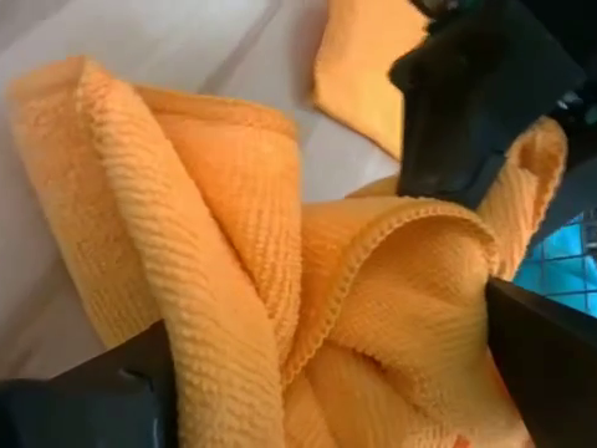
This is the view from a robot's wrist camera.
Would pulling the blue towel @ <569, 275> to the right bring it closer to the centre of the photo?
No
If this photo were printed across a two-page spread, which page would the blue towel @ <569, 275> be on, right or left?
Right
